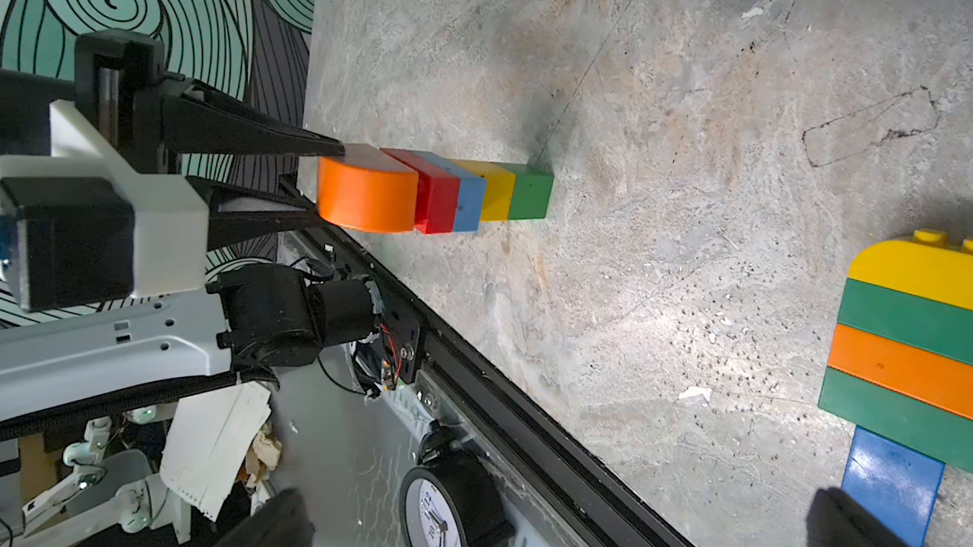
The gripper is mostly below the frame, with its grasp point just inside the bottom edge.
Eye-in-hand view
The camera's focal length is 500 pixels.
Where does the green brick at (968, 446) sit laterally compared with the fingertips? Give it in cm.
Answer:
About 15.9cm to the right.
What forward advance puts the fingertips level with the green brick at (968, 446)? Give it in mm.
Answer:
Around 77mm forward.
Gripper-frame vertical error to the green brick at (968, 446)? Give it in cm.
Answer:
The gripper should go 6.5cm down.
